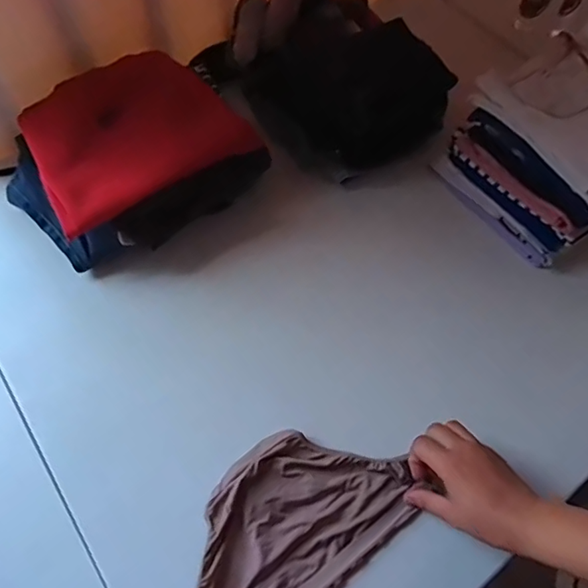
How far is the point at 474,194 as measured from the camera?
0.70m

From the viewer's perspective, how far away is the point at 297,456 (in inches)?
21.33

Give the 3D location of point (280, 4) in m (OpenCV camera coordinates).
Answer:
(-0.019, -0.415, 0.726)

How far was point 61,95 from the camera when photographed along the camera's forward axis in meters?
0.62

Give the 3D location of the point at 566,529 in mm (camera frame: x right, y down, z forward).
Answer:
(216, 186, 419)

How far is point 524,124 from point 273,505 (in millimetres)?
500

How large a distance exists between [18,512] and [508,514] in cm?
54.3

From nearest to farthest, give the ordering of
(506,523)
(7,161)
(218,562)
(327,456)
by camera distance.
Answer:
(506,523)
(218,562)
(327,456)
(7,161)

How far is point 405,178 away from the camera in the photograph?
2.338ft

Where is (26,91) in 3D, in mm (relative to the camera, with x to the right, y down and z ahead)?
(-342, -259, 654)

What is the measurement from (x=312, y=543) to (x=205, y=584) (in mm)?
105

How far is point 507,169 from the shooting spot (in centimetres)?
64.4

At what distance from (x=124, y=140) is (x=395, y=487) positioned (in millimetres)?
493

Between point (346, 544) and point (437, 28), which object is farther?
point (437, 28)

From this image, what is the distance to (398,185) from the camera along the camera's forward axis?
718 mm

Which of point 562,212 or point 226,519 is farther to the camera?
point 562,212

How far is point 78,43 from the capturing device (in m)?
0.65

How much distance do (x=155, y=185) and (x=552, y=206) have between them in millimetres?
472

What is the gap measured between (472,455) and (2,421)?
56.1 cm

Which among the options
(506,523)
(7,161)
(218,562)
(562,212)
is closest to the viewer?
(506,523)

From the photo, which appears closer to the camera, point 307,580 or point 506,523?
point 506,523

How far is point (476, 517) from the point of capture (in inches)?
18.40

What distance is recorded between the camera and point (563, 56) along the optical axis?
0.65 m
